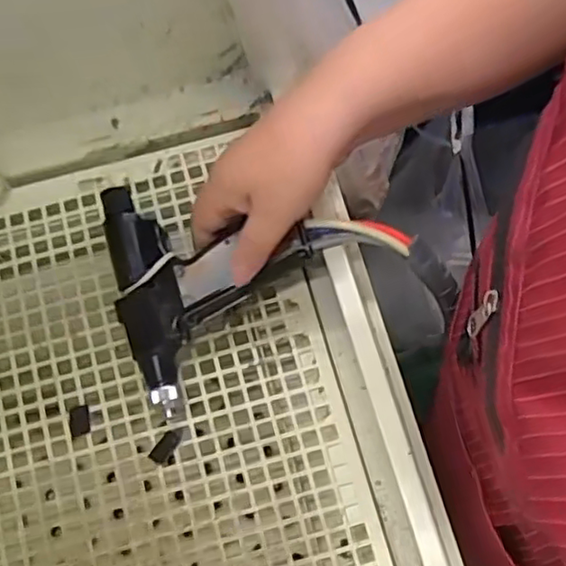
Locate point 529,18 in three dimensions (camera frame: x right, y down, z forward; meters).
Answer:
(0.133, -0.139, 0.354)

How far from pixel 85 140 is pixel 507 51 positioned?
0.311m

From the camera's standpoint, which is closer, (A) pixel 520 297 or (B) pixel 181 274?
(A) pixel 520 297

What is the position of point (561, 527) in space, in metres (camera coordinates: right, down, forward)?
(0.097, 0.085, 0.202)

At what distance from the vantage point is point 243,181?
37.6cm

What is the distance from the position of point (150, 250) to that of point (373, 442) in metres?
0.193

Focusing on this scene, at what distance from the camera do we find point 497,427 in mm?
256

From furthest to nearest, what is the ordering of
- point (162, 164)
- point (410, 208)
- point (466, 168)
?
point (410, 208) > point (466, 168) > point (162, 164)

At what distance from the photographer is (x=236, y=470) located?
40.1cm

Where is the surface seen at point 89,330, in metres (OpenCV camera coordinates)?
(-0.134, 0.036, 0.443)

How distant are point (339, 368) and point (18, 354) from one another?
0.723ft

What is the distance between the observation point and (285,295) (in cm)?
44.6

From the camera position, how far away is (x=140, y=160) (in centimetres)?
49.5

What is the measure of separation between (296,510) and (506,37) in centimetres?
30.3

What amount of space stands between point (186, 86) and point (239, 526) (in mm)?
335

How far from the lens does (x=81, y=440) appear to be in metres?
0.415

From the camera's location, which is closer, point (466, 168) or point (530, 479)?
point (530, 479)

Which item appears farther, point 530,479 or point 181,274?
point 181,274

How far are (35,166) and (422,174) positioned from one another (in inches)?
15.76

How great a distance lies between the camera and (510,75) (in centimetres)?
37.2

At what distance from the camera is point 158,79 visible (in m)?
0.509

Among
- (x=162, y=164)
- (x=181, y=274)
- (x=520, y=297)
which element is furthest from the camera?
(x=162, y=164)

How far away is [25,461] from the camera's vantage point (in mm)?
413
